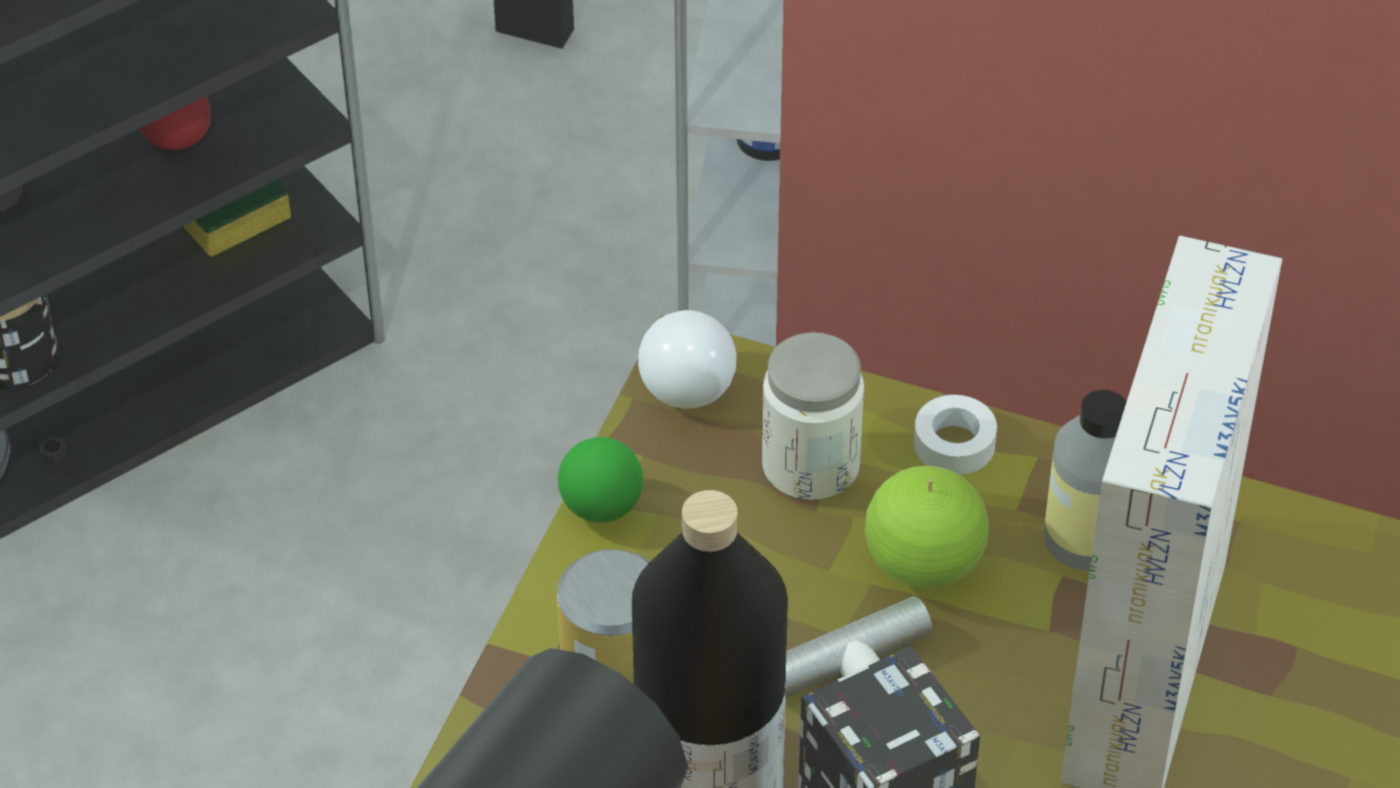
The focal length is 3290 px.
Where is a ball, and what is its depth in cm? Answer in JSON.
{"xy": [687, 359], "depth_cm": 220.5}
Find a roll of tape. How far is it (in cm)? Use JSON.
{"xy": [960, 417], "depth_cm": 223.5}
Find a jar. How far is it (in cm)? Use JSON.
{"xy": [812, 416], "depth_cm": 213.4}
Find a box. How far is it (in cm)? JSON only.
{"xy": [1168, 515], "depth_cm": 183.3}
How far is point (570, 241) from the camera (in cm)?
363.4
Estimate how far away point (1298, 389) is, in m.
2.541
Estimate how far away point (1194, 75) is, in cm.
235.1
